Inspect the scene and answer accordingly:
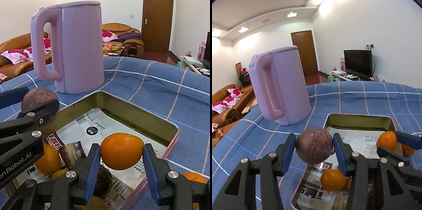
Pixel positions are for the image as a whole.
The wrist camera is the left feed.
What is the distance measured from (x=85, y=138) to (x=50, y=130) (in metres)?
0.055

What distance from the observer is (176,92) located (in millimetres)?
271

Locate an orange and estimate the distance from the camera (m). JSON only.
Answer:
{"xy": [122, 150], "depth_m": 0.107}

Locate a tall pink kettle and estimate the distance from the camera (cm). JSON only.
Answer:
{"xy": [73, 46], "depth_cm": 27.6}

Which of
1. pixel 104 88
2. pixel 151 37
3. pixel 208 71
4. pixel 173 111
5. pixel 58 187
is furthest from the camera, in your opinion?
pixel 151 37

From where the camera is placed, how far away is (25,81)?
1.148 ft

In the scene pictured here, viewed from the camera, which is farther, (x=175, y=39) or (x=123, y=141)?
(x=175, y=39)

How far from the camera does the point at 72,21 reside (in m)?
0.245

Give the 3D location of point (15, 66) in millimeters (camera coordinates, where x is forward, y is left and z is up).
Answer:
(1626, 1248, 540)

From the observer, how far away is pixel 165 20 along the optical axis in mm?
3240

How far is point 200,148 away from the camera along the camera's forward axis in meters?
0.177

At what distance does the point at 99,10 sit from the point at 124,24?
3655mm

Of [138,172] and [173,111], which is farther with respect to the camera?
[173,111]

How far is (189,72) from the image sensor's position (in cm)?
27.9

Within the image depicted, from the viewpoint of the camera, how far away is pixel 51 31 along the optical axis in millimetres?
259

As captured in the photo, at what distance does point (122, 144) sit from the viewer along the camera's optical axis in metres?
0.110

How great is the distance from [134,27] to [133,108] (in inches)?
159.96

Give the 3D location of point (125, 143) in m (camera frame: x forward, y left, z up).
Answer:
(0.110, -0.016, -0.031)

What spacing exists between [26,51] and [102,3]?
103.59 inches
